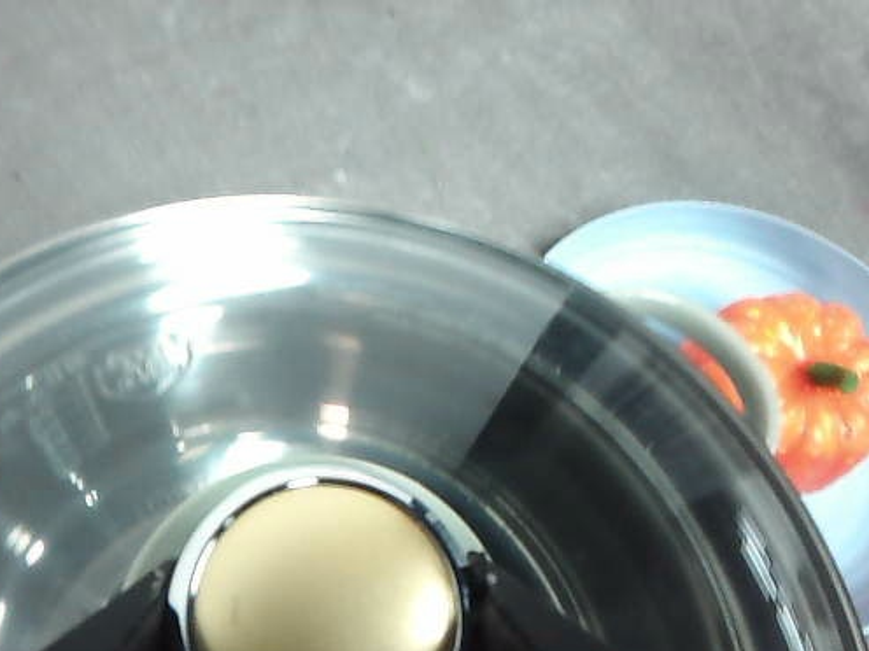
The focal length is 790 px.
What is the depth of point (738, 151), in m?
0.428
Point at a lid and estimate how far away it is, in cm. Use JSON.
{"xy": [55, 429], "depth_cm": 21.8}
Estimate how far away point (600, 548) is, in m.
0.213
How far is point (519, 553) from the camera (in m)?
0.223
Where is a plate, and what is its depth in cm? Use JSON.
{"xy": [705, 252], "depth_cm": 39.2}
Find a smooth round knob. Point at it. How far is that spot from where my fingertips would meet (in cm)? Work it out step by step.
Where the fingertips would meet: pixel (322, 581), depth ≈ 13.3 cm
Smooth round knob: pixel (328, 608), depth ≈ 11.5 cm
Ahead = object depth − fingertip depth = 11.5 − 13.3 = -1.8 cm
Right of the fingertips ≈ 0.1 cm
Down from the fingertips ≈ 0.0 cm
Straight-line distance = √(ahead² + right² + down²) = √((-1.8)² + 0.1² + 0.0²) = 1.8 cm
